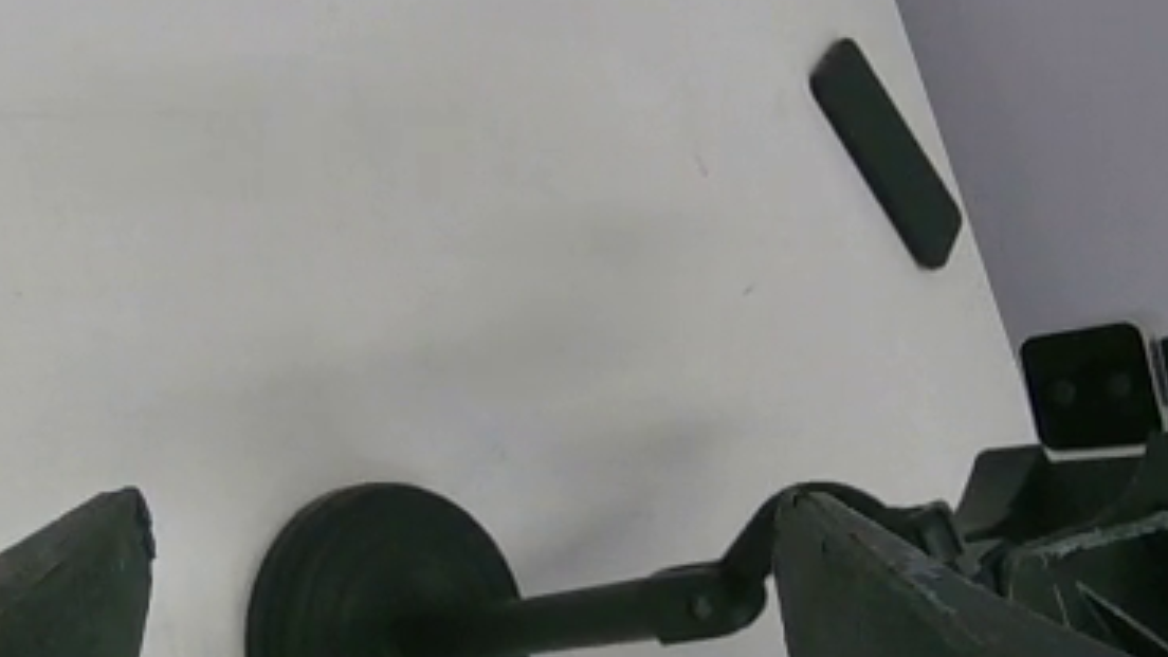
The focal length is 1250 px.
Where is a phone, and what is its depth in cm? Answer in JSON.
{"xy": [887, 150], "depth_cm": 76.2}
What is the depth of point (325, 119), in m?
0.472
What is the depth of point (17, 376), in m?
0.368
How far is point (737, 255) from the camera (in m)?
0.634
